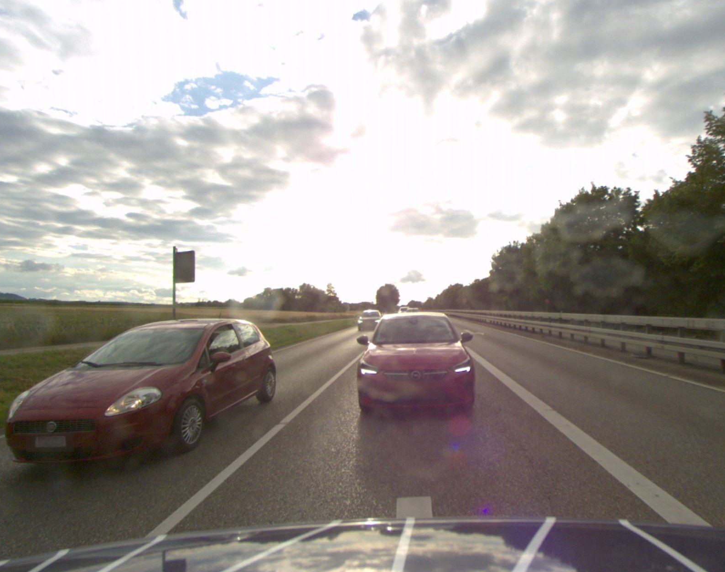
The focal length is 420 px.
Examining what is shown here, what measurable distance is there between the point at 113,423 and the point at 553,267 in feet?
142

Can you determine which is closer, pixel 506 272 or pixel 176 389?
pixel 176 389

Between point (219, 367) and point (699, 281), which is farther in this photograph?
point (699, 281)

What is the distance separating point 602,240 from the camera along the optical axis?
34.7 metres

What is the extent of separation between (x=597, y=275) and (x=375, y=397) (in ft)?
120

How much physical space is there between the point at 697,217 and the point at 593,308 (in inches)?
865

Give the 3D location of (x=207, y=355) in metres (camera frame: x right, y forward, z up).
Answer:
(-2.15, 6.15, -1.02)

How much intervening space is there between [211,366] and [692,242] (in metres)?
26.4

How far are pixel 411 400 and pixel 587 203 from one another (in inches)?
1592

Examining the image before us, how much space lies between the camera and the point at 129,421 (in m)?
4.29

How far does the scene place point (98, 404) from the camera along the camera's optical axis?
173 inches

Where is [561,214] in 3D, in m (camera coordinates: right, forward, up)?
(20.35, 40.55, 7.25)

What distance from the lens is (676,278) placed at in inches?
949

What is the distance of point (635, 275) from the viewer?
1300 inches

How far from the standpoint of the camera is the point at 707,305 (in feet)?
77.7

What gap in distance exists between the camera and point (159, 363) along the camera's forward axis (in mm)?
6320

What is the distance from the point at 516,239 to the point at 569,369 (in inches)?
2537

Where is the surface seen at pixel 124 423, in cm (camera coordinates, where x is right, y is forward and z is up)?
(-236, 444, -141)

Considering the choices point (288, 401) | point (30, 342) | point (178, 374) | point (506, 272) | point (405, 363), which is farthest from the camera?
point (506, 272)

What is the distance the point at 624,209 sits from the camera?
118 ft

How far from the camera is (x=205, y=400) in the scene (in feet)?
17.2

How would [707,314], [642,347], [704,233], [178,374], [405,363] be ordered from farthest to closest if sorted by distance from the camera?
[707,314], [704,233], [642,347], [405,363], [178,374]

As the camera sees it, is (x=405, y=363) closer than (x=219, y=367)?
No
